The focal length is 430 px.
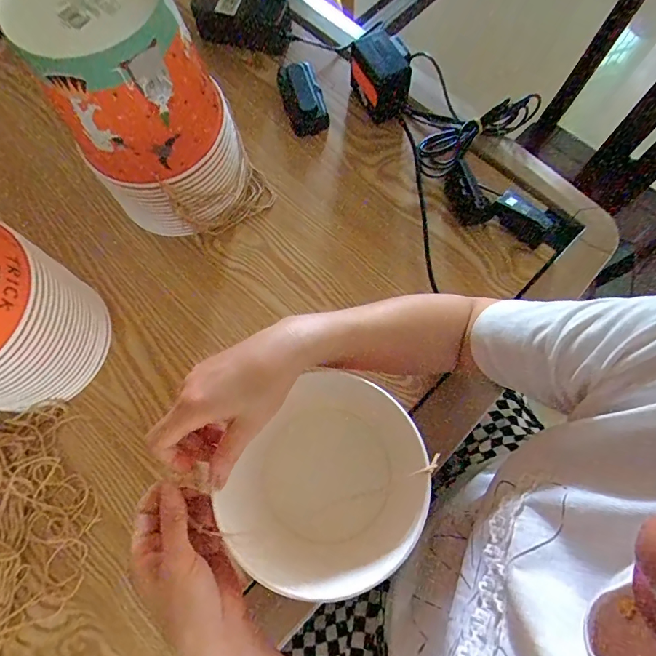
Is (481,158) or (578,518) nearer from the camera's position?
(578,518)

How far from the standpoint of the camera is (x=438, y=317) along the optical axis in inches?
15.70

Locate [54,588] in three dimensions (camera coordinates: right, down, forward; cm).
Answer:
(-26.6, 25.3, 42.1)

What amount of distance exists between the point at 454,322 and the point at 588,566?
20.7 centimetres

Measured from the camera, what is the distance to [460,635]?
0.328 meters

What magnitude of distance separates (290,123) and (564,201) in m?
0.369

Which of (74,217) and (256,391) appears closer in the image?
(256,391)

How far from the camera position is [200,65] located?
0.412 m

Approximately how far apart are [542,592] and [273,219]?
1.492 ft

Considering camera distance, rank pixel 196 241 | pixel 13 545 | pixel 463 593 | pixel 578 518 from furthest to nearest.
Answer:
pixel 196 241
pixel 13 545
pixel 463 593
pixel 578 518

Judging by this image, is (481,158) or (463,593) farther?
(481,158)

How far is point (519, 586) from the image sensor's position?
289mm

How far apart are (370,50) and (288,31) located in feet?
0.529

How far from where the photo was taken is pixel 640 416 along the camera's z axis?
0.257 m

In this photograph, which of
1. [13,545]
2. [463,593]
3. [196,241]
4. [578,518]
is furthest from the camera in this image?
[196,241]

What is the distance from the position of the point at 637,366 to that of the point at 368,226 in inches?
13.47

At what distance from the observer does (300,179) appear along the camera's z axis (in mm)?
563

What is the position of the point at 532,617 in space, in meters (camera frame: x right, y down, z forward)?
(0.126, 0.179, 0.268)

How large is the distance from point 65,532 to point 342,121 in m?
0.587

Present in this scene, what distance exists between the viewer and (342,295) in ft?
1.687

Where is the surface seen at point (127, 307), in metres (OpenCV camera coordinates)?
(-0.238, -0.025, 0.514)

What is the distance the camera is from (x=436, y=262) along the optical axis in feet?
1.732

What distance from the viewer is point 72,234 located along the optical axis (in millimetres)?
546
